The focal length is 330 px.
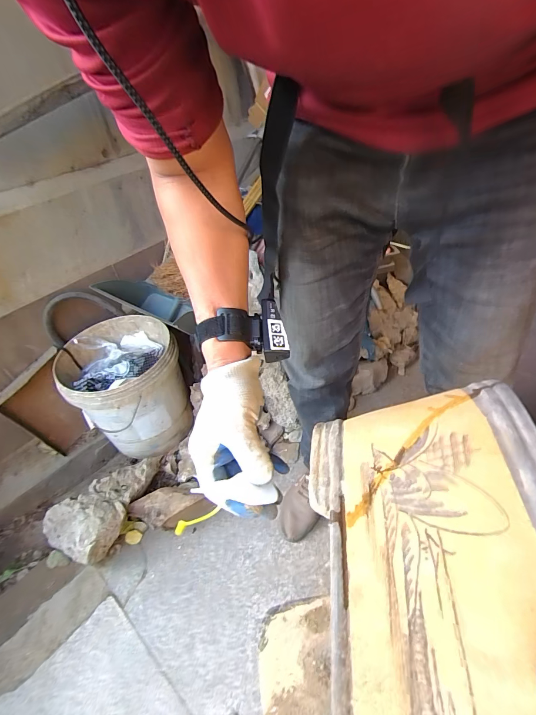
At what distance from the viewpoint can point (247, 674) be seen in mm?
642

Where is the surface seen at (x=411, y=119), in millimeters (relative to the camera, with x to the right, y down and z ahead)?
(139, -229, 317)

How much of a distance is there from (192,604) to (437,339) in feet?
2.45

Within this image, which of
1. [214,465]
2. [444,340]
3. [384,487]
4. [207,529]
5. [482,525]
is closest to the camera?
[482,525]

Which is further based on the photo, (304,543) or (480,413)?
(304,543)

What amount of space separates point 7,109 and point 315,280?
0.76m

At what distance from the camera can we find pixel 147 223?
103.5 cm

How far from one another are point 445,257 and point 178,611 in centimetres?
85.9

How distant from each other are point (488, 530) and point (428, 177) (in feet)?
1.17

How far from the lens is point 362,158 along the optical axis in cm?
38.6

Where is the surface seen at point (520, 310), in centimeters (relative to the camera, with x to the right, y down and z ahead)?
(33.6, -6.2, 43.7)

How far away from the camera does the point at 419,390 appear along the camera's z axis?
1.11 metres

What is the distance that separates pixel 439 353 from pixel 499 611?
39.7cm

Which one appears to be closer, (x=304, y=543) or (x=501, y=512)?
(x=501, y=512)

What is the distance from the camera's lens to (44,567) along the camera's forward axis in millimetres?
833

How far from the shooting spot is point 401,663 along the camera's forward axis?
0.624ft

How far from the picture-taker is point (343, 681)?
0.20 metres

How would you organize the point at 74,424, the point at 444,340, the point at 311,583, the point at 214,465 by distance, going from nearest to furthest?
the point at 214,465 < the point at 444,340 < the point at 311,583 < the point at 74,424

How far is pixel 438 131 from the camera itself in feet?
1.04

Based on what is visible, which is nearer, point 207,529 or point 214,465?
point 214,465

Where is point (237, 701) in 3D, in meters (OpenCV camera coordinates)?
(-0.058, 0.642, 0.613)

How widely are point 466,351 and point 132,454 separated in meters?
0.94

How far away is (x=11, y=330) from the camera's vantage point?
899mm
